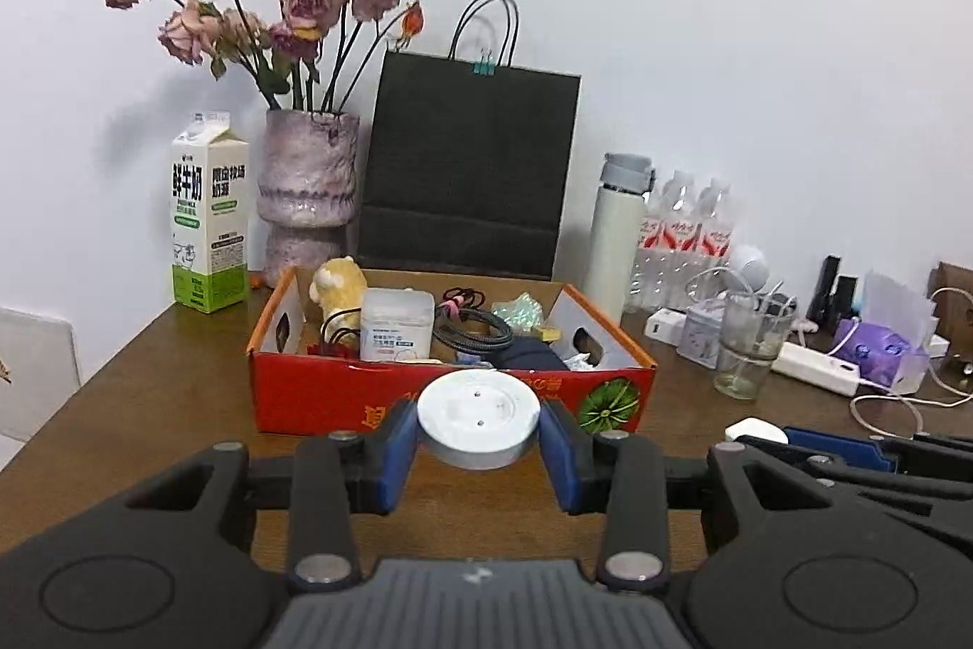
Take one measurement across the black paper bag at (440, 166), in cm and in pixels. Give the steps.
Actual size ≈ 24.5 cm
Opposite edges: (368, 156), (565, 184)
Apparent size = √((565 - 368)² + (184 - 156)²) = 199 px
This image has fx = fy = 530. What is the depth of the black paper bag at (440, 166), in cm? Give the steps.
Distance from the camera = focal length × actual size / apparent size = 530 × 24.5 / 199 = 65.3 cm
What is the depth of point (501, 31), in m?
0.695
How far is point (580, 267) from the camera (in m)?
0.810
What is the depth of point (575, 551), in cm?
30.6
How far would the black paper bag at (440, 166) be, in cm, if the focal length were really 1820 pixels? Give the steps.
Distance from the camera = focal length × actual size / apparent size = 1820 × 24.5 / 199 = 224.1 cm
